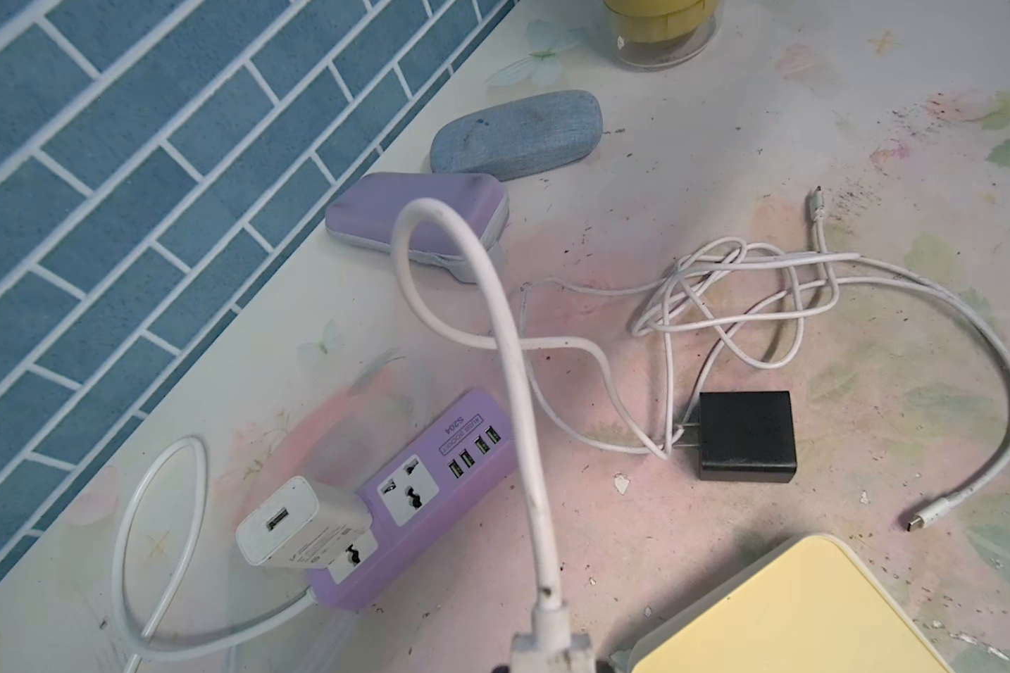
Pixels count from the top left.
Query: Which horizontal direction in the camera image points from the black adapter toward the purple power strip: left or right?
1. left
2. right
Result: 1.
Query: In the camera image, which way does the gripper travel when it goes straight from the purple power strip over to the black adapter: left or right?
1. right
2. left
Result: 1.
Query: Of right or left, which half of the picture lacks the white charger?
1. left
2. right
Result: 2.
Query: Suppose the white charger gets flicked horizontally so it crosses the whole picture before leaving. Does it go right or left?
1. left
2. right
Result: 2.
